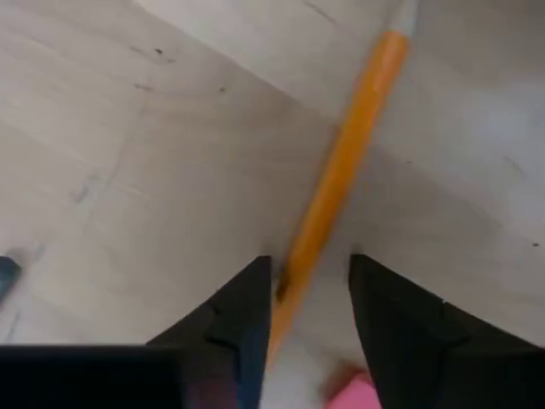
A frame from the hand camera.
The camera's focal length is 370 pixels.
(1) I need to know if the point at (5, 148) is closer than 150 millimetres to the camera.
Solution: Yes.
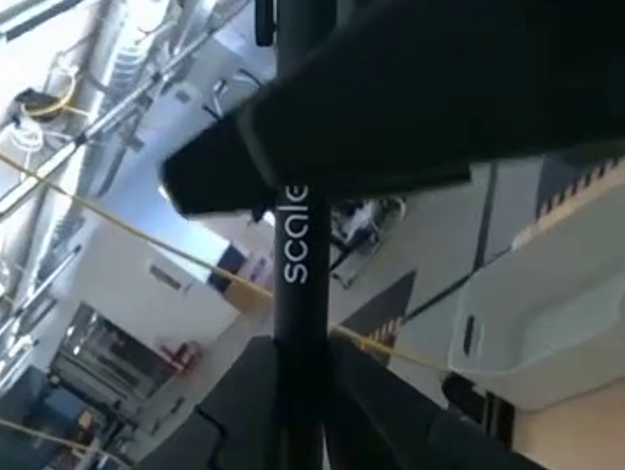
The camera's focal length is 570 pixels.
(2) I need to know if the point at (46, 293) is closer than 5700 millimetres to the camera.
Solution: Yes.
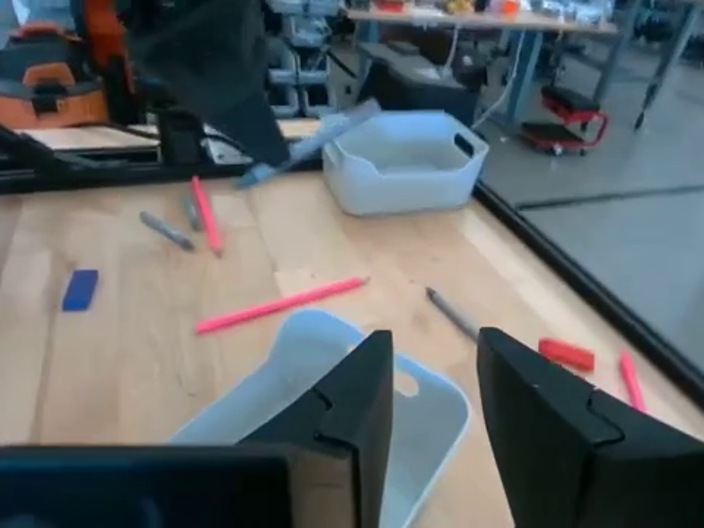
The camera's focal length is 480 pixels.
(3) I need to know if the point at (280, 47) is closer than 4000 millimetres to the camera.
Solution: Yes.
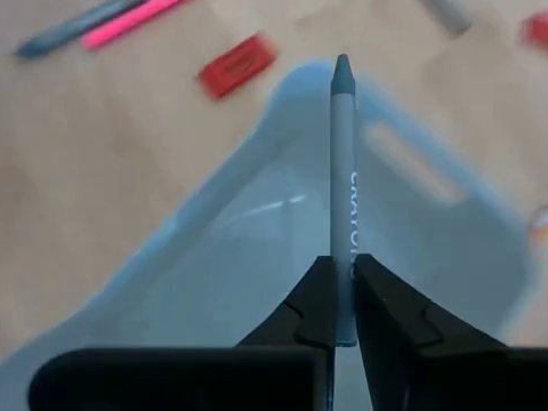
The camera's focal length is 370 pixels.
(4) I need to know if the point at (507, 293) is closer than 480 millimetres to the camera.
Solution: Yes.
